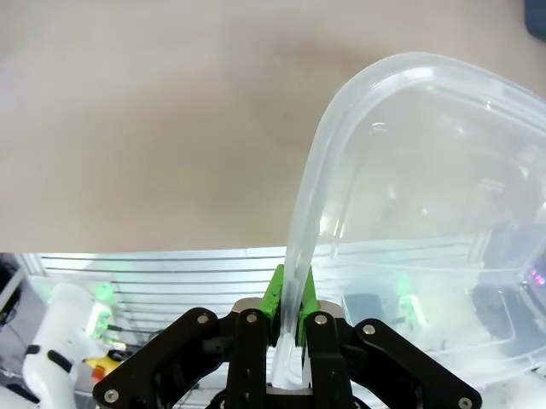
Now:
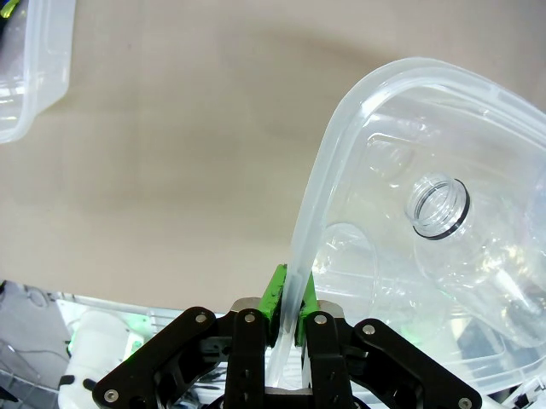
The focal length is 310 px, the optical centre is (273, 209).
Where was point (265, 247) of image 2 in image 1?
[150, 162]
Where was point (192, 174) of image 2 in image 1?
[65, 96]
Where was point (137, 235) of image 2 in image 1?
[40, 173]
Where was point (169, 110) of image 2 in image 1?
[40, 43]
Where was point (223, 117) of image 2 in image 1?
[80, 32]
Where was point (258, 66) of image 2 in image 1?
out of view
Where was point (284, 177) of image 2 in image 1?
[145, 75]
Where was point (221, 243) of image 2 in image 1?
[106, 165]
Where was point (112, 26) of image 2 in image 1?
out of view
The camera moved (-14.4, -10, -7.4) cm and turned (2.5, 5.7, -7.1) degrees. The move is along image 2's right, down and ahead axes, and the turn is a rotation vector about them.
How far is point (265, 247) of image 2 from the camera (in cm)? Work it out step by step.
Match in image 1: (150, 162)
Lens distortion: too large to triangulate
Depth ≈ 36.7 cm
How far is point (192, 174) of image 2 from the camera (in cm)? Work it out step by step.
Match in image 1: (65, 96)
Lens distortion: too large to triangulate
Depth ≈ 31.7 cm
